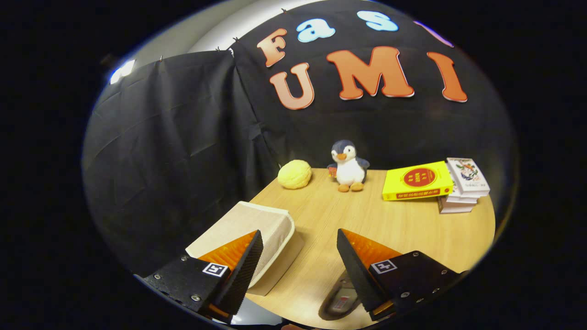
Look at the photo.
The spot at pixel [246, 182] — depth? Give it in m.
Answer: ~1.12 meters.
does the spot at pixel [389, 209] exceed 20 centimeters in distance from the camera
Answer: Yes.
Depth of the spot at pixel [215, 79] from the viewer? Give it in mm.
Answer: ~777 millimeters.
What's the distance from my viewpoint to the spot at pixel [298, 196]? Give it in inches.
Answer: ~26 inches.
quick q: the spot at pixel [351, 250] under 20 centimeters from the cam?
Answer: Yes.
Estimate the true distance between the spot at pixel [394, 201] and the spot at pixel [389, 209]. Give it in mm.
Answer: ~46 millimeters.
